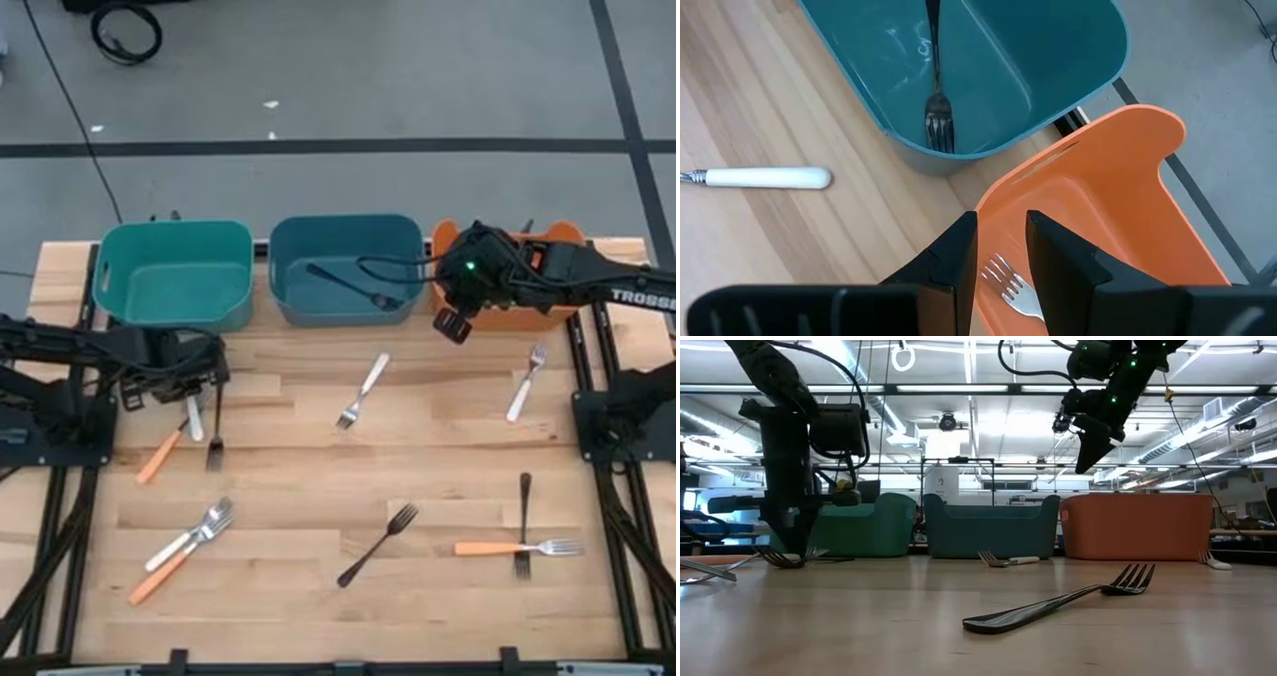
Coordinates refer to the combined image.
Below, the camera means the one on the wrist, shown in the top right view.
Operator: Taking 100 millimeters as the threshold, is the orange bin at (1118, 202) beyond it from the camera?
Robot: yep
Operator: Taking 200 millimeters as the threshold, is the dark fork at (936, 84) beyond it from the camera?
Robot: yep
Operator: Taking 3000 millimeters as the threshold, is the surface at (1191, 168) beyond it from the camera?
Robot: nope
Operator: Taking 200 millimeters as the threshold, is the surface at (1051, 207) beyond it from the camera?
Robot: yep
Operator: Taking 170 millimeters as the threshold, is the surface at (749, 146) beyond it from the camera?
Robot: yep
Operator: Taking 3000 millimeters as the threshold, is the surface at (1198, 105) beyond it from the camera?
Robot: nope
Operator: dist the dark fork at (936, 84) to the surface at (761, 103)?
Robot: approximately 149 millimeters
